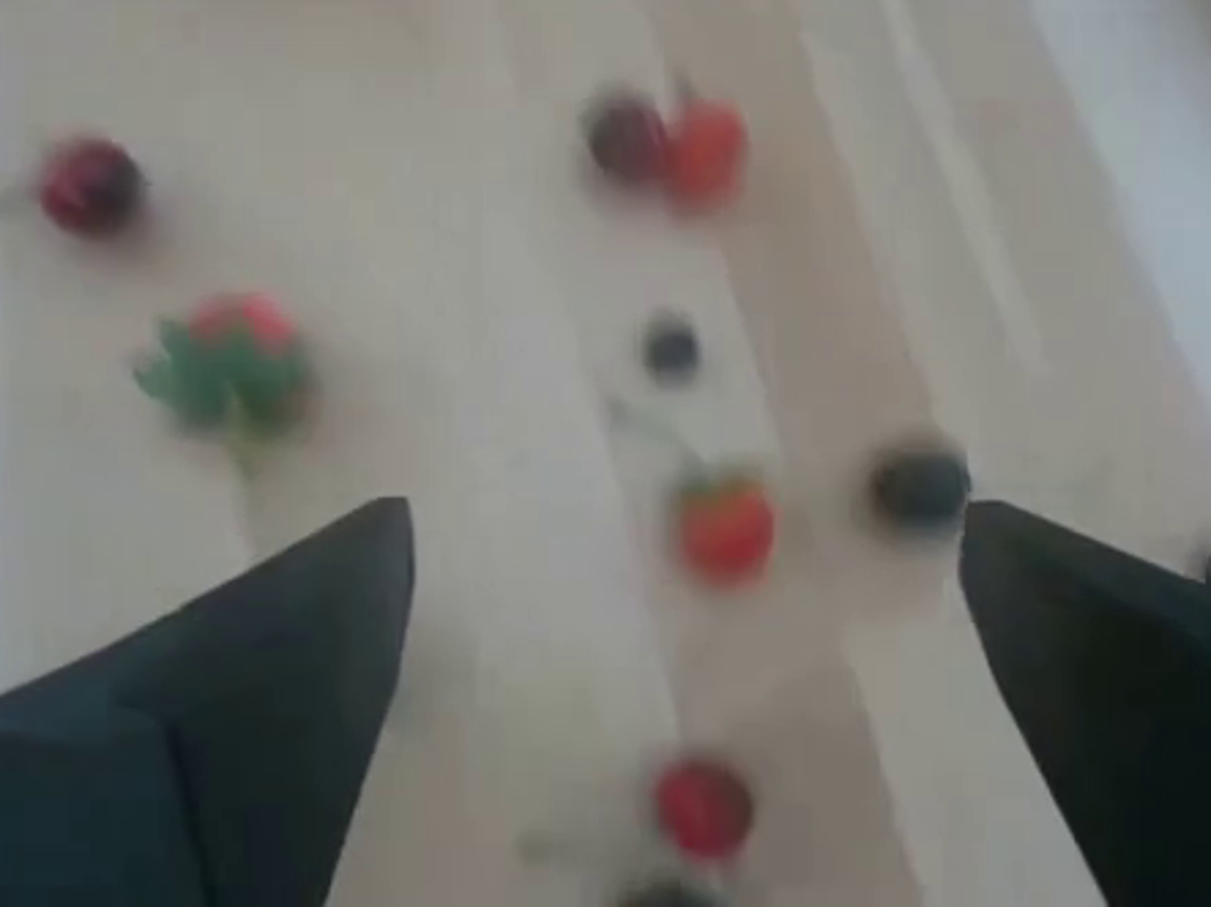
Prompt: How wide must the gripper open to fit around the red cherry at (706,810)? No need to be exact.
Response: 2 centimetres.

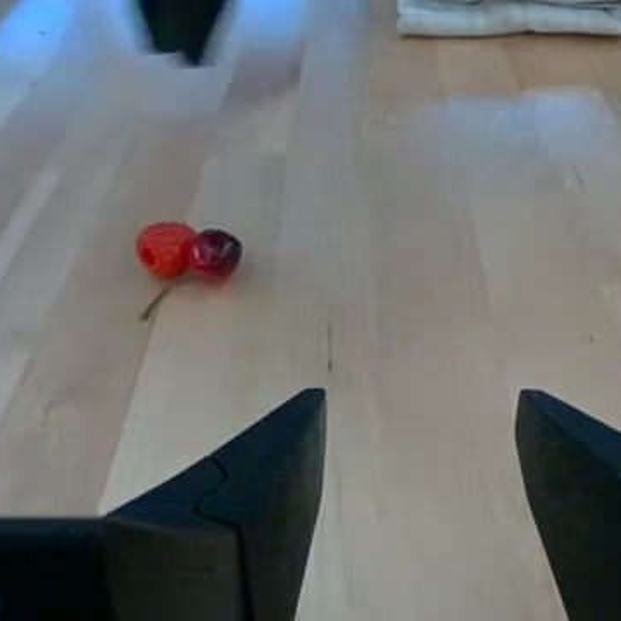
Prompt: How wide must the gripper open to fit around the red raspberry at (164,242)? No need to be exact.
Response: 2 centimetres.

